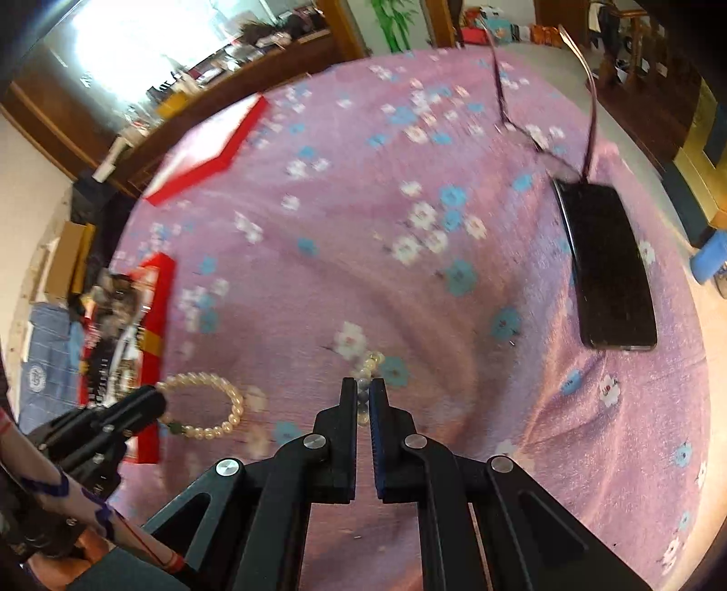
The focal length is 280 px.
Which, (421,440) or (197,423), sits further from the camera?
(197,423)

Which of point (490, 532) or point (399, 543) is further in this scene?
point (399, 543)

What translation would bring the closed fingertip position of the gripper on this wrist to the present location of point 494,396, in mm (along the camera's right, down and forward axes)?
(85, 16, 29)

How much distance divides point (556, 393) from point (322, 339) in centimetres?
17.0

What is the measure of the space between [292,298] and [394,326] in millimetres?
93

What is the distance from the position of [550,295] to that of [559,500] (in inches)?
5.50

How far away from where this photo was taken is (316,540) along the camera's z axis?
153 millimetres

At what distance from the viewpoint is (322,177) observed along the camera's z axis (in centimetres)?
28.4

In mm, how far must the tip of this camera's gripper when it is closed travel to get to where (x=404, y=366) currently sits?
63

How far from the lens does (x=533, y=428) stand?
139mm

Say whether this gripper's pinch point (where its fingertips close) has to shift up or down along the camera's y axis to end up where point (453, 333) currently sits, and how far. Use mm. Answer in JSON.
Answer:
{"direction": "up", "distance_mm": 24}

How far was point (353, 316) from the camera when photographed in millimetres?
210

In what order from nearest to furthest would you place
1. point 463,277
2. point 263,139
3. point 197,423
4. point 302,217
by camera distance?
point 463,277 → point 197,423 → point 302,217 → point 263,139

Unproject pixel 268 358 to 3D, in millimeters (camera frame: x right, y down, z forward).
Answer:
(-75, 37, 220)

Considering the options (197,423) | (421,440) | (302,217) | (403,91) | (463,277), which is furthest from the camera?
(403,91)

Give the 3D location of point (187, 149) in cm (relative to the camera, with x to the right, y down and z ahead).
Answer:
(-35.9, -34.4, 42.7)

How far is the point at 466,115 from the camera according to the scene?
0.263 meters

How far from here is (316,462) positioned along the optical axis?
0.071 metres

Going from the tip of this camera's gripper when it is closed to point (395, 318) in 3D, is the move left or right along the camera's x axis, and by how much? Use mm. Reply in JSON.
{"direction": "right", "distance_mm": 25}

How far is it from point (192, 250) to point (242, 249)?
0.337 ft

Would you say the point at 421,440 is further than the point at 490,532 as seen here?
Yes

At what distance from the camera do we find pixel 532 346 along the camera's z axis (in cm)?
15.5

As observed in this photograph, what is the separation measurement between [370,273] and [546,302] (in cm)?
13.5

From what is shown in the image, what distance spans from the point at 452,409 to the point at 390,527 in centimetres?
9.1

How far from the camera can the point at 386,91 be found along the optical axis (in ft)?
1.100

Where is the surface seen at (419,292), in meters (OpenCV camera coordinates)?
(0.044, -0.016, 0.200)

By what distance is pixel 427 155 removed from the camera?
0.251 m
